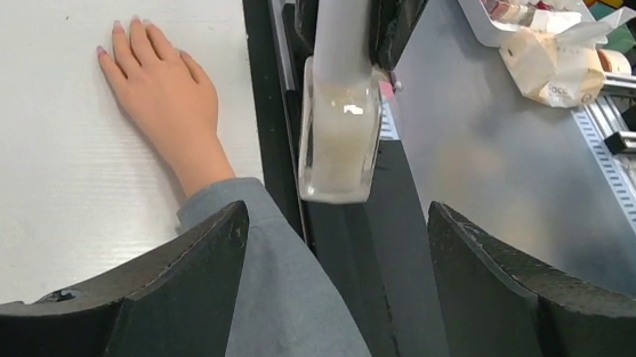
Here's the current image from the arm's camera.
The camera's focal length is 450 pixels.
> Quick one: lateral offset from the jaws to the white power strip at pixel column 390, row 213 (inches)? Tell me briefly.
I don't see a white power strip.
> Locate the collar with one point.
I can't find the collar in this picture.
> Quick one: depth of the nail polish bottle (inches)? Tell me briefly.
4.8 inches.
